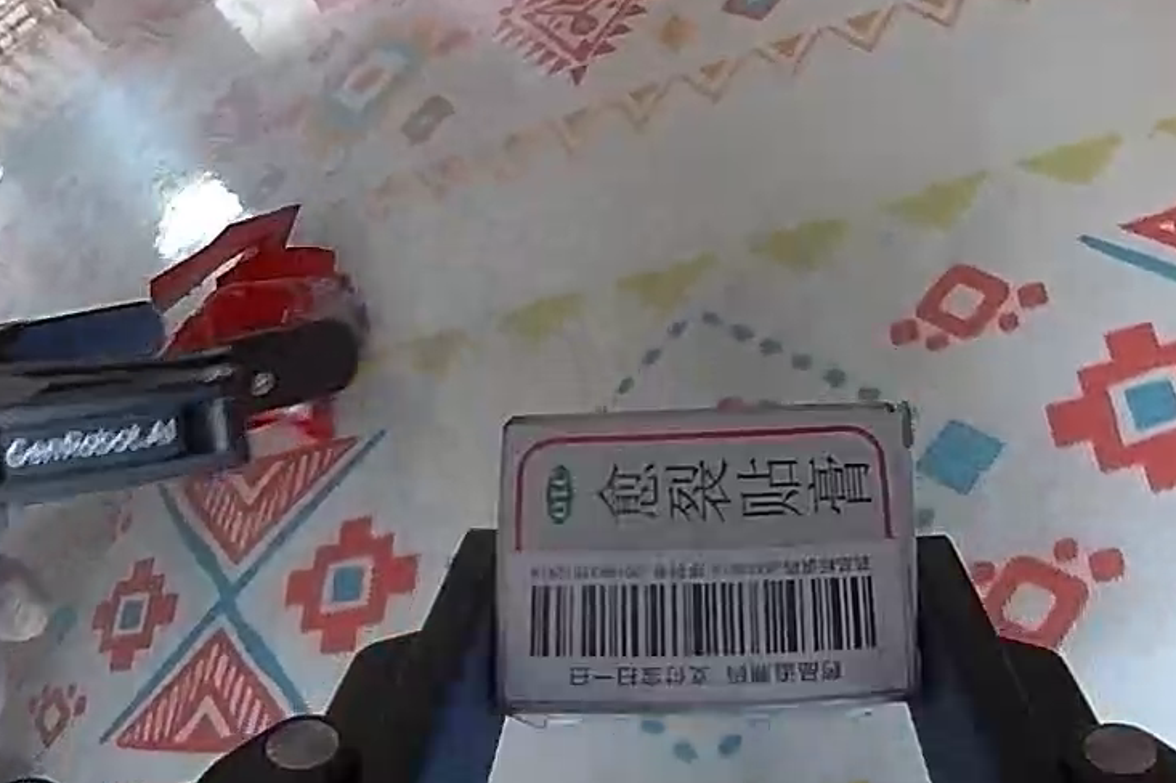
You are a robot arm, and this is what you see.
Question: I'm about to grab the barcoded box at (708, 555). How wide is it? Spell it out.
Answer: Five centimetres

